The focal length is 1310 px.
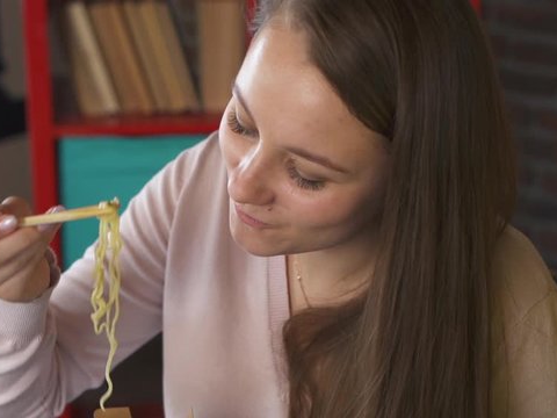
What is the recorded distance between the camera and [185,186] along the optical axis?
5.00 ft

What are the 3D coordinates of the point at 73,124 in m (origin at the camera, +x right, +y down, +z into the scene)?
(-0.44, -0.18, 2.80)

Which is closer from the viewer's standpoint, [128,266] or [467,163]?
[467,163]

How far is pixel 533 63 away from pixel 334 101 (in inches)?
82.0

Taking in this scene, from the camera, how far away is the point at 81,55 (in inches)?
110

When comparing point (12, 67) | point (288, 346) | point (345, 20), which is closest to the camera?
point (345, 20)

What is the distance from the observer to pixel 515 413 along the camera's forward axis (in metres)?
1.35

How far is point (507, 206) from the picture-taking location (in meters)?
1.35

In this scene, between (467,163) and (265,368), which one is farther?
(265,368)

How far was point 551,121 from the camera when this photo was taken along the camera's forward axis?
3182mm

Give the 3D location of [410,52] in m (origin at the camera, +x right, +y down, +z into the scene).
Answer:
(0.12, -0.14, 1.18)

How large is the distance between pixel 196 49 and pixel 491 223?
5.45 feet

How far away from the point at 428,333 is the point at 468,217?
122 mm

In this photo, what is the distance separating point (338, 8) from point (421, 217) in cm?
21

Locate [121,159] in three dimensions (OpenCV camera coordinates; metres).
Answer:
(-0.34, -0.11, 2.85)

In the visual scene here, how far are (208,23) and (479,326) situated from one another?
5.42ft

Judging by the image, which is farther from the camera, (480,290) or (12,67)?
(12,67)

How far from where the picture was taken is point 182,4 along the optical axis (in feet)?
9.37

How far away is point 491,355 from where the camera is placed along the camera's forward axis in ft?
4.38

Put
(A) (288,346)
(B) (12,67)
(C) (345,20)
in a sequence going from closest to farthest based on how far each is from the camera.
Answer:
(C) (345,20) < (A) (288,346) < (B) (12,67)

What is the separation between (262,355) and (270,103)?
398mm

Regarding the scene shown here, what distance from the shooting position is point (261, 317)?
4.90 ft

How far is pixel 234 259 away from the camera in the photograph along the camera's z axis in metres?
1.52
